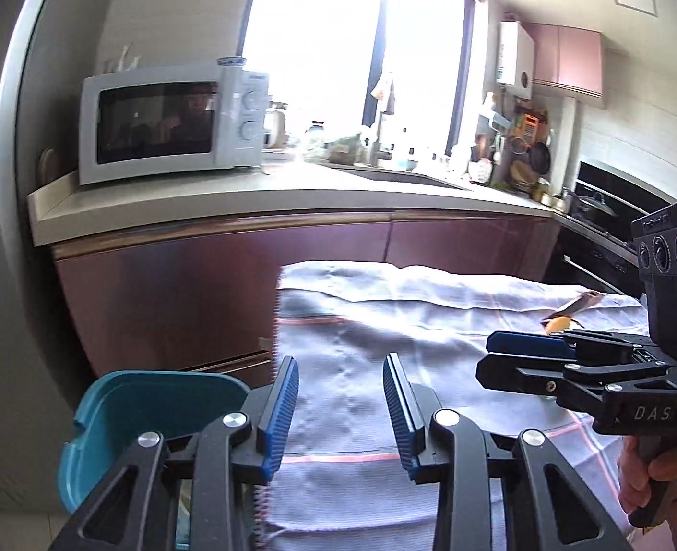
Relative to the camera, the surface at (246,70) sits at a depth of 20.7 inches.
The estimated distance from the surface at (164,378) to the surface at (427,444) is 11.1 inches.
The estimated distance from the surface at (435,51) to the surface at (326,533) is 78.7 inches.
Relative to the camera, the surface at (427,444) sits at a depth of 2.8 inches.
The 3D distance between the surface at (226,422) and the surface at (588,226) comes to 77.0 inches.
